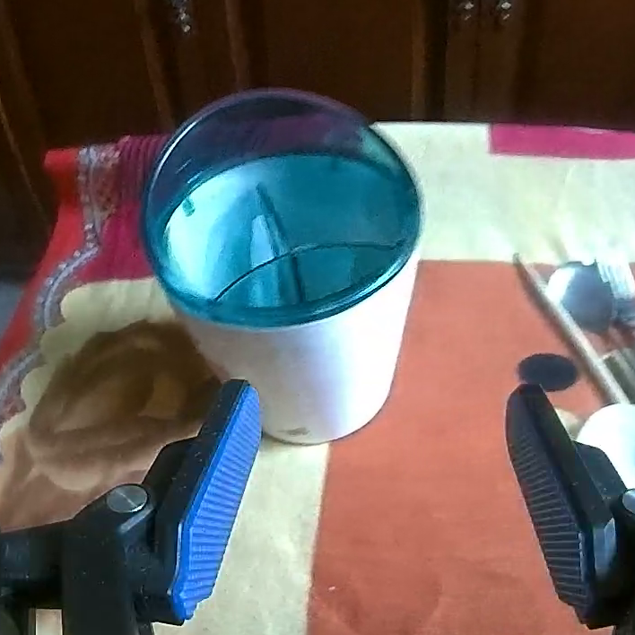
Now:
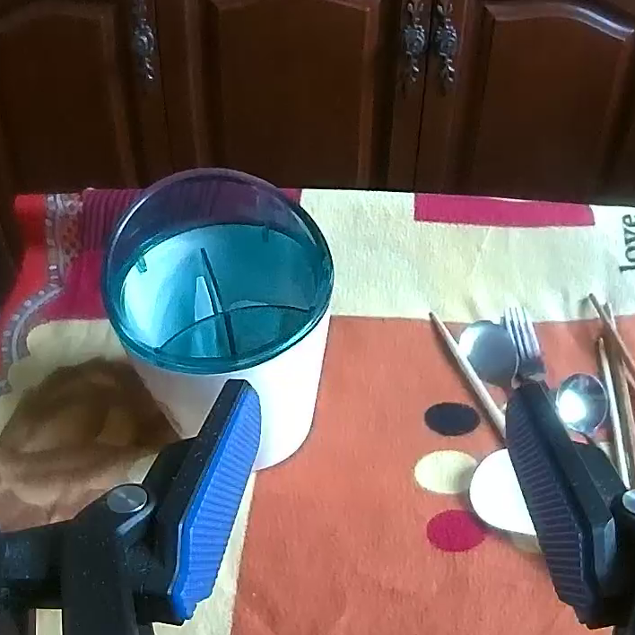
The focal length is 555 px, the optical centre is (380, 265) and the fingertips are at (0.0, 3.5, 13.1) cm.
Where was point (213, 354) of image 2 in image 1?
[276, 303]
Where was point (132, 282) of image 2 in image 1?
[177, 225]
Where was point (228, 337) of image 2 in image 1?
[294, 283]
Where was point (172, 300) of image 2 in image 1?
[226, 245]
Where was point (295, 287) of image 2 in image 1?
[373, 222]
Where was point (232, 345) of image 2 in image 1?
[300, 292]
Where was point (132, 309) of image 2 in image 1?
[179, 257]
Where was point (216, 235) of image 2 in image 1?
[274, 167]
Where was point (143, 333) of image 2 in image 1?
[192, 284]
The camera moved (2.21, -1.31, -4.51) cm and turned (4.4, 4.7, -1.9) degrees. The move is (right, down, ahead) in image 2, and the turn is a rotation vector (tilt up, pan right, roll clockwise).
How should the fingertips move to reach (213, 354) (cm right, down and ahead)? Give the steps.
Same point in image 1: (276, 303)
Lens distortion: too large to triangulate
Estimated depth ≈ 29.3 cm
Right of the camera ≈ -9.1 cm
Down from the camera ≈ 4.9 cm
From the fingertips = (right, down, depth) - fingertips = (-9.1, 4.9, 29.3) - (0.0, 3.5, 13.1) = (-9.1, 1.4, 16.2) cm
Between the fingers? no
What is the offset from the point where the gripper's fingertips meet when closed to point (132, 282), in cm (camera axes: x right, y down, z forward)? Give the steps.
Same point in image 1: (177, 225)
Lens distortion: too large to triangulate
Estimated depth ≈ 28.0 cm
Right of the camera ≈ -13.5 cm
Down from the camera ≈ 0.9 cm
From the fingertips = (right, down, depth) - fingertips = (-13.5, 0.9, 28.0) - (0.0, 3.5, 13.1) = (-13.5, -2.6, 14.9) cm
Between the fingers? no
